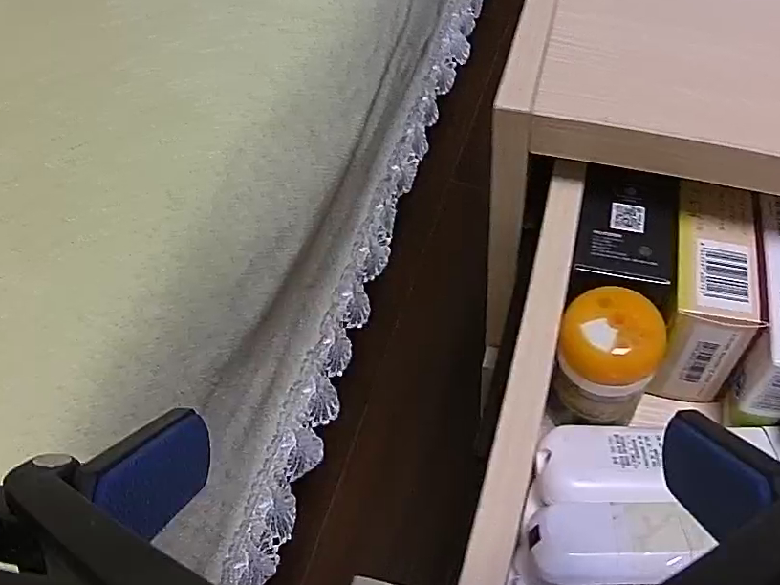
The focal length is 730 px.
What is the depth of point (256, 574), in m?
0.46
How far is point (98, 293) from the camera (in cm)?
33.0
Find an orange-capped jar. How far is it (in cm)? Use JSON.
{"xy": [609, 332], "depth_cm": 28.1}
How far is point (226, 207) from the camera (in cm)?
39.2
